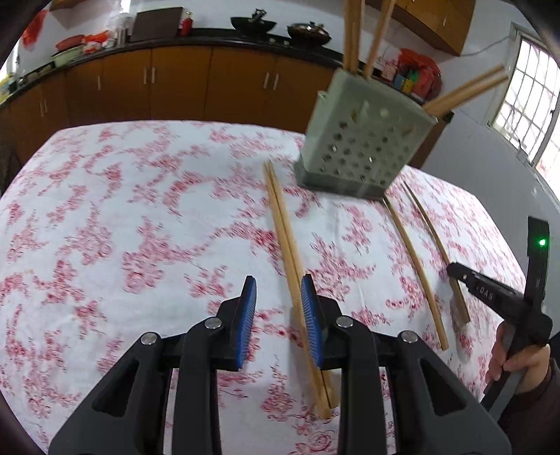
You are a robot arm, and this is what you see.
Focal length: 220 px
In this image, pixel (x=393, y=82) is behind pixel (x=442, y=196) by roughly 104 cm.
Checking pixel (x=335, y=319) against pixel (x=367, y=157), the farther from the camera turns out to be pixel (x=367, y=157).
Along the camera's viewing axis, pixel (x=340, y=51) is 133 cm out.
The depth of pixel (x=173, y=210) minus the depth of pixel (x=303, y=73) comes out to -87 cm.
